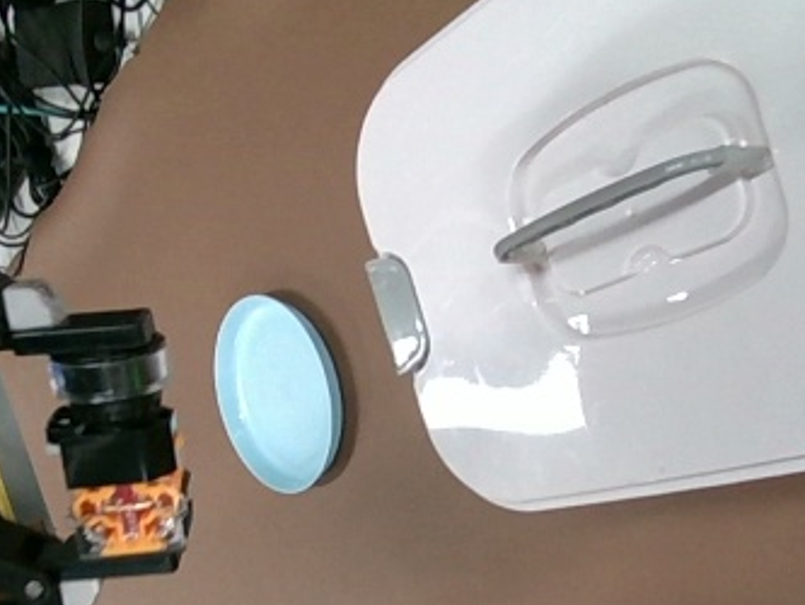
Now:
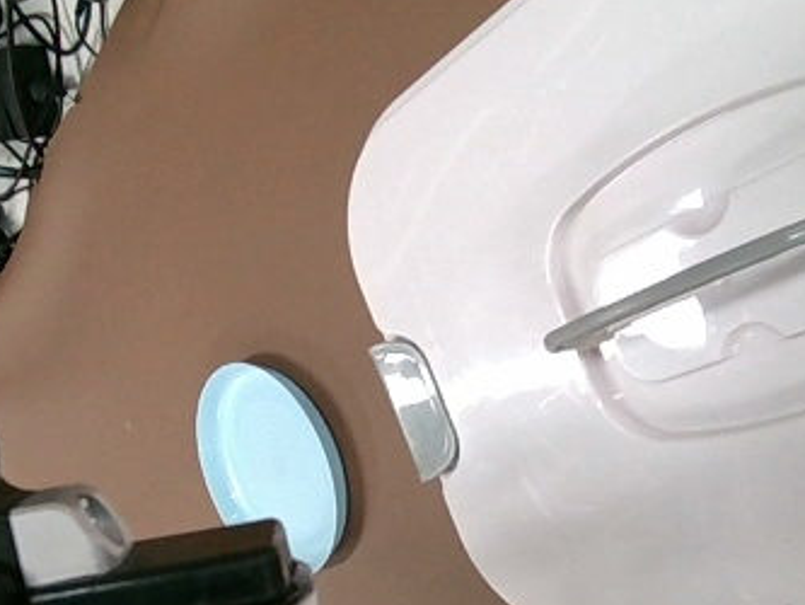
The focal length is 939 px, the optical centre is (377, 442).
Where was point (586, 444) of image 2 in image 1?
[525, 342]
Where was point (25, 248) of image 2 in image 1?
[73, 186]
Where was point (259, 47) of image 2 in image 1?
[302, 16]
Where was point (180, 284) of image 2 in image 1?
[212, 224]
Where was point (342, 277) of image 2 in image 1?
[349, 221]
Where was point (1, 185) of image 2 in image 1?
[57, 125]
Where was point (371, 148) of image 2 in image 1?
[380, 99]
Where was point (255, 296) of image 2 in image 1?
[278, 237]
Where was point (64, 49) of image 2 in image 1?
[128, 6]
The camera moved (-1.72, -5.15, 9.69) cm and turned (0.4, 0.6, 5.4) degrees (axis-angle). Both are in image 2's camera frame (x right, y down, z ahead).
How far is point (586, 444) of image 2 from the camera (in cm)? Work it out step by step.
In image 1: (525, 342)
Lens distortion: small
Corrected for the turn = (525, 342) rotated by (-0.4, -0.6, -5.4) degrees = (505, 336)
Parallax in y = 336 - 444 = -108 px
Pixels from centre = 336 - 442 = -106 px
Depth = (focal length × move down - pixels from centre × move ahead) / parallax = (939 × (-5.15) - (-106) × 9.69) / (-108) = (-4835.85 - (-1027.14)) / (-108) = -3808.71 / (-108) = 35.3 cm
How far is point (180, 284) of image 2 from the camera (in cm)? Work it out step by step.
In image 1: (212, 224)
Lens distortion: small
Corrected for the turn = (212, 224) rotated by (-0.4, -0.6, -5.4) degrees = (183, 247)
Parallax in y = 247 - 284 = -37 px
Pixels from centre = 247 - 442 = -195 px
Depth = (focal length × move down - pixels from centre × move ahead) / parallax = (939 × (-5.15) - (-195) × 9.69) / (-37) = (-4835.85 - (-1889.55)) / (-37) = -2946.3 / (-37) = 79.6 cm
